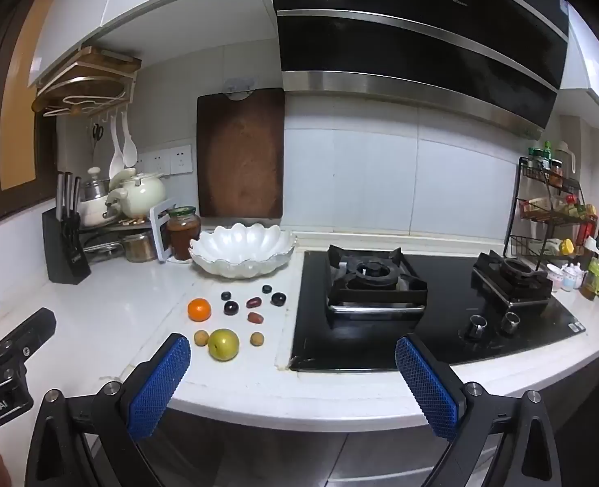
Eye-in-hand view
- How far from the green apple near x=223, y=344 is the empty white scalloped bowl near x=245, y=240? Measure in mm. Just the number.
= 453
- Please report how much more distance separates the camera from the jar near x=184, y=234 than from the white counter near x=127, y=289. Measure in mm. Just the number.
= 128
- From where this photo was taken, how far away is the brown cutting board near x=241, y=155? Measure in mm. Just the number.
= 682
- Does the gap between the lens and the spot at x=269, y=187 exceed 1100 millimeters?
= No.
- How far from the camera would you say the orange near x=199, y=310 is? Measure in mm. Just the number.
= 418
